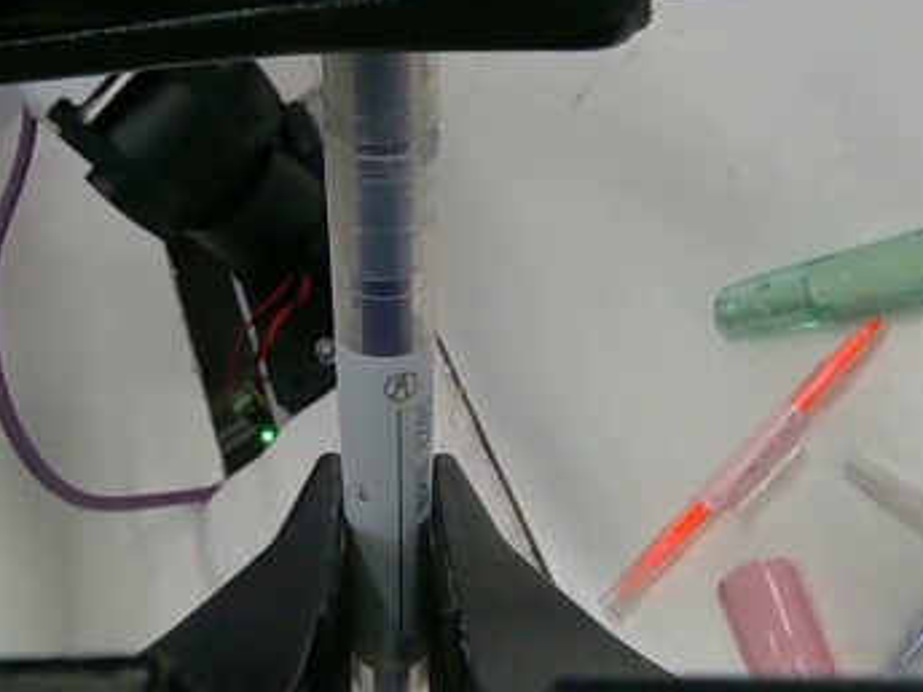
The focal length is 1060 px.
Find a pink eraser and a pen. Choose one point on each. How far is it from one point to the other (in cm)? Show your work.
Pink eraser: at (768, 604), depth: about 34.7 cm
Pen: at (763, 454), depth: about 37.8 cm
Difference in the image plane: about 4.7 cm
Depth difference = 37.8 - 34.7 = 3.1 cm
Straight-line distance = sqrt(difference in the image plane^2 + depth difference^2) = sqrt(4.7^2 + 3.1^2) = 5.6 cm
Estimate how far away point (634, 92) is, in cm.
49.8
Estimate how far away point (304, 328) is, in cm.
51.8
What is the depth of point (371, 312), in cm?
10.1
